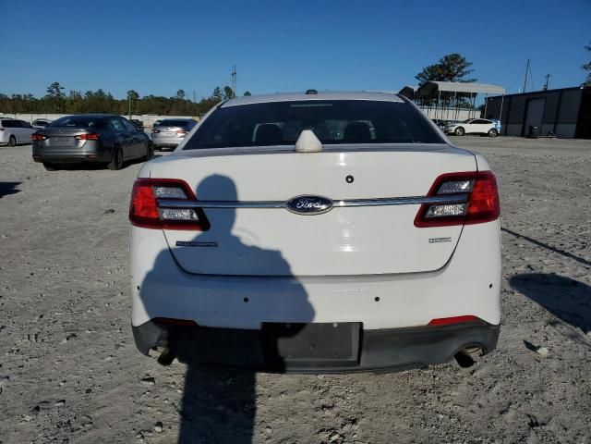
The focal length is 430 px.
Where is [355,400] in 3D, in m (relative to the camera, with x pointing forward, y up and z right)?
(2.30, -0.95, 0.32)

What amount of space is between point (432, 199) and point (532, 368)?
4.88ft

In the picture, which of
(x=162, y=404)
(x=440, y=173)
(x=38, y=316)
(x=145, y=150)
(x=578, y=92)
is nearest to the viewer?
(x=440, y=173)

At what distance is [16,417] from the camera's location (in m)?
2.13

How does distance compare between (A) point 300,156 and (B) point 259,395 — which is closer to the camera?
(A) point 300,156

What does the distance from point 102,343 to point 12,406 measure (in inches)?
26.5

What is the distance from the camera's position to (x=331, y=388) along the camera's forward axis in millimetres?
2412

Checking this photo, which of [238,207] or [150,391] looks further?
[150,391]

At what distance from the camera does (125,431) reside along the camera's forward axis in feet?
6.73

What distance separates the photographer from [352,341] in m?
1.82

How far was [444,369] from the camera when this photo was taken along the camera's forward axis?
258cm

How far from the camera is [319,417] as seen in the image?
216 cm

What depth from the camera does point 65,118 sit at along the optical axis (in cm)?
1109

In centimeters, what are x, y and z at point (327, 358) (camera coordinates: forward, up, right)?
(184, -58, 13)

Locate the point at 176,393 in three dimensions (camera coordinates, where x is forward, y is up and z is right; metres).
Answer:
(2.35, -0.93, -0.64)

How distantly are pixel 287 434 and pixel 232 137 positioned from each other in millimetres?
1607

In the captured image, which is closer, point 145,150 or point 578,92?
point 145,150

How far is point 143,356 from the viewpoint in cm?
271

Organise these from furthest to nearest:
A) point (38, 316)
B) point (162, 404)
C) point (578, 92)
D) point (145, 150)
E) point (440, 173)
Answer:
point (578, 92), point (145, 150), point (38, 316), point (162, 404), point (440, 173)

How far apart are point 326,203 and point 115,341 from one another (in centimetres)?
193

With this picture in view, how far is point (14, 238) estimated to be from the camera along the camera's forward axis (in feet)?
17.5

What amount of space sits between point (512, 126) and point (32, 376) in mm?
47050

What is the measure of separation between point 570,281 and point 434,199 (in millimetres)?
2847
